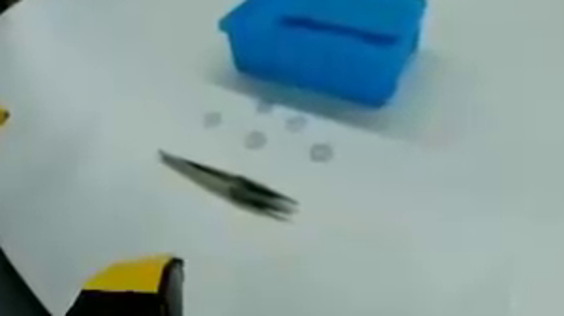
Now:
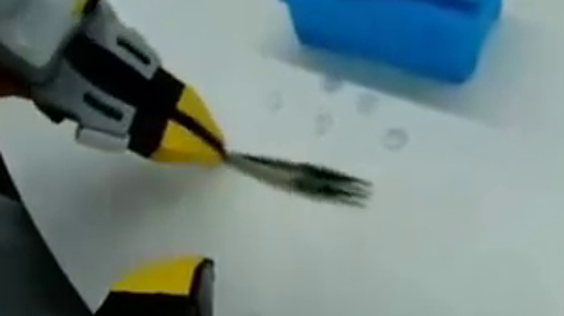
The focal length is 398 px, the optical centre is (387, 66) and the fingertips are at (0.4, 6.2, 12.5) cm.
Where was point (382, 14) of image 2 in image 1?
[311, 45]
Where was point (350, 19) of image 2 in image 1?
[282, 50]
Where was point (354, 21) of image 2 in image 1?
[285, 51]
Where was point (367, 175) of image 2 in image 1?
[292, 194]
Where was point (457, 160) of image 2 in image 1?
[379, 173]
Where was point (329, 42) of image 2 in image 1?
[263, 69]
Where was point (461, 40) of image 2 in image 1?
[382, 70]
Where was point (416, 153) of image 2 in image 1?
[343, 167]
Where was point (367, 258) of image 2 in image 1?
[298, 259]
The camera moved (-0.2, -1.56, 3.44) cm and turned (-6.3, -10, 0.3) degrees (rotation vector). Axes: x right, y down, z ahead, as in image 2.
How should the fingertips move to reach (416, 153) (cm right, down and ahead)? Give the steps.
In image 1: (343, 167)
Lens distortion: small
Without the rotation = (343, 167) rotated by (6.3, 10, -0.3) degrees = (413, 121)
Disparity in y = 121 - 153 = -32 px
Pixels from centre = 121 - 66 = 55 px
Depth = (focal length * move down - pixels from centre * move ahead) / disparity = (398 * (-1.56) - 55 * 3.44) / (-32) = (-620.88 - 189.2) / (-32) = -810.08 / (-32) = 25.3 cm
Right of the camera = (x - centre x) * depth / focal length = (416 - 387) * 25.3 / 398 = 1.8 cm
Down from the camera = (y - centre y) * depth / focal length = (153 - 66) * 25.3 / 398 = 5.5 cm
Offset = (right, down, depth) - fingertips = (1.8, 5.5, 25.3) - (0.4, 6.2, 12.5) = (1.4, -0.7, 12.8) cm
Would closing now pinch that exact spot? no
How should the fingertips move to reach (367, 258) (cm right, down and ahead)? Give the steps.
In image 1: (298, 259)
Lens distortion: noticeable, but triangulation still works here
Without the rotation = (298, 259) rotated by (6.3, 10, -0.3) degrees = (372, 204)
Disparity in y = 204 - 258 = -54 px
Pixels from centre = 204 - 66 = 138 px
Depth = (focal length * move down - pixels from centre * move ahead) / disparity = (398 * (-1.56) - 138 * 3.44) / (-54) = (-620.88 - 474.72) / (-54) = -1095.6 / (-54) = 20.3 cm
Right of the camera ≈ -1.1 cm
Down from the camera ≈ 10.6 cm
Offset = (right, down, depth) - fingertips = (-1.1, 10.6, 20.3) - (0.4, 6.2, 12.5) = (-1.5, 4.4, 7.8) cm
Would closing now pinch that exact spot? no
